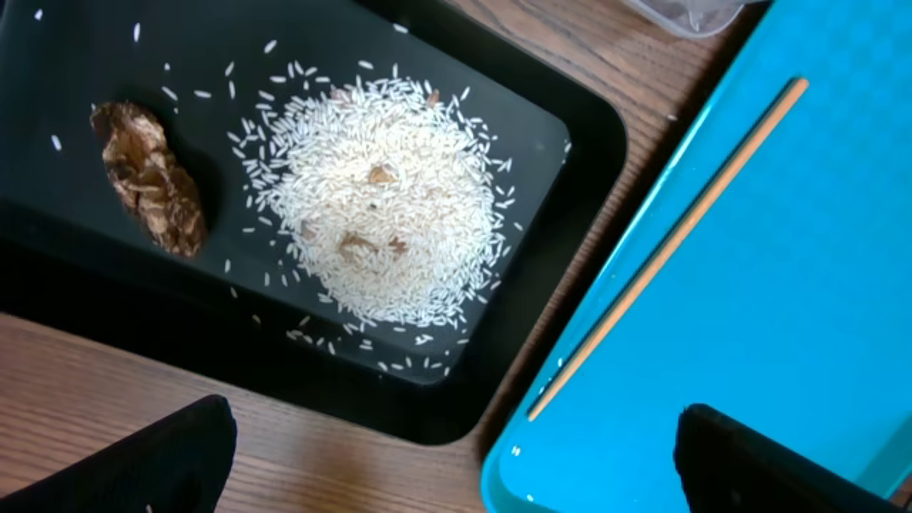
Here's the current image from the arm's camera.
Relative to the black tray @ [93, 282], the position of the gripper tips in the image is lower.
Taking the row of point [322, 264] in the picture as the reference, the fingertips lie below it.
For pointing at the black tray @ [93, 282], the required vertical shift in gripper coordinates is down.
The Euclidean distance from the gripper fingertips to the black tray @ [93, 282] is 8.3 inches.
